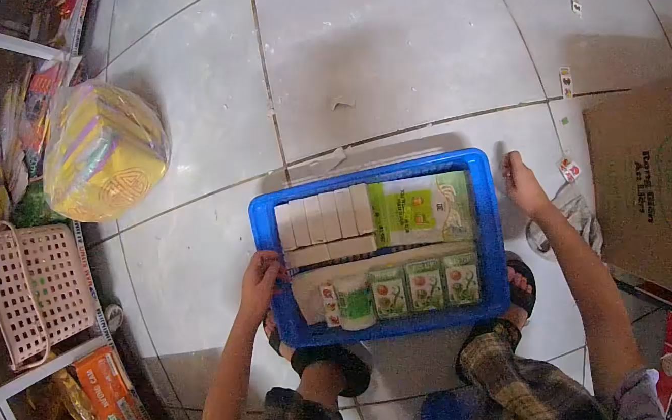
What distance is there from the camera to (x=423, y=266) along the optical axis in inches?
18.34

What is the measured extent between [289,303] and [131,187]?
41.0 centimetres

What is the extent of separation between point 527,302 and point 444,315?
0.154 m

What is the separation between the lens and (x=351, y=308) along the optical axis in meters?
0.487

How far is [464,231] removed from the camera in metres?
0.441

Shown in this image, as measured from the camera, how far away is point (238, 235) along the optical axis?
59.5 cm

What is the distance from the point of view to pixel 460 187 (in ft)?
1.433

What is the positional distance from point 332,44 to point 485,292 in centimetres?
51.3

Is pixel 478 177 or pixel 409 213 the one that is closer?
pixel 478 177

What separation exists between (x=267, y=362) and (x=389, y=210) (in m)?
0.405

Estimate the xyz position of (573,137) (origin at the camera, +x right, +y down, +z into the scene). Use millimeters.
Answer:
(430, -143, 439)

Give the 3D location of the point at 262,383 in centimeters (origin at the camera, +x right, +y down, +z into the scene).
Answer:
(-16.8, 37.0, 58.4)

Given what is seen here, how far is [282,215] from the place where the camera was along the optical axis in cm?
51.1

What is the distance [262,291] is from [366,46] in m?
0.458

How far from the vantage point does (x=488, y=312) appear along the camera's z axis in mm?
432

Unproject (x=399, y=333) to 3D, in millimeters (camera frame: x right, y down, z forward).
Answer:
(104, 207, 486)

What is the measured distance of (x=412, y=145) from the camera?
51.2 cm

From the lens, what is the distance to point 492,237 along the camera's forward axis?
0.415m

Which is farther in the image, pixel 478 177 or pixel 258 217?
pixel 258 217

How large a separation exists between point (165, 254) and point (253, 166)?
30.2 cm
